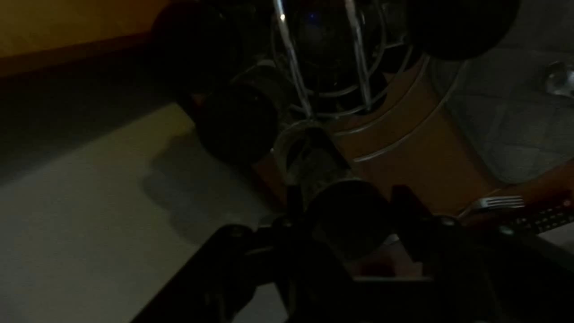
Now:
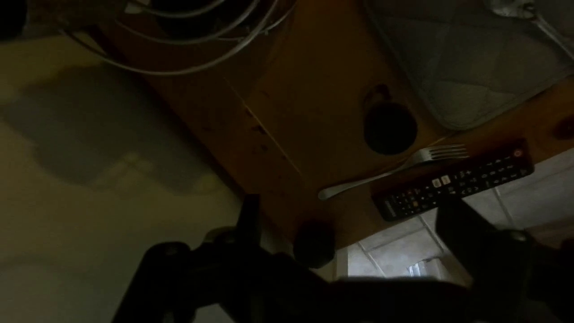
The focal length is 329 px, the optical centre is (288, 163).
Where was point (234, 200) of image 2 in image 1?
hidden
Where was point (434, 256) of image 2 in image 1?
hidden
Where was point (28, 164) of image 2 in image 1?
[169, 231]
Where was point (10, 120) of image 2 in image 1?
[151, 192]
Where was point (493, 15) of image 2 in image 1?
[544, 93]
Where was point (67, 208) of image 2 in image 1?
hidden
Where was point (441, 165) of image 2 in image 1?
[497, 213]
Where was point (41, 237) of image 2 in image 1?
hidden
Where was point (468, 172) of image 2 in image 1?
[523, 219]
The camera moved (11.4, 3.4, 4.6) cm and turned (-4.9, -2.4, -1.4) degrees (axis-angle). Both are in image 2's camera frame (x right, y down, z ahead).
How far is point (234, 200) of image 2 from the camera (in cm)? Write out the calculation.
Same point in image 1: hidden, so can't triangulate
Depth by eye ≈ 47.0 cm
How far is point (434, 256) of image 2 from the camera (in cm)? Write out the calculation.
Same point in image 1: hidden, so can't triangulate
Depth by eye ≈ 141.0 cm
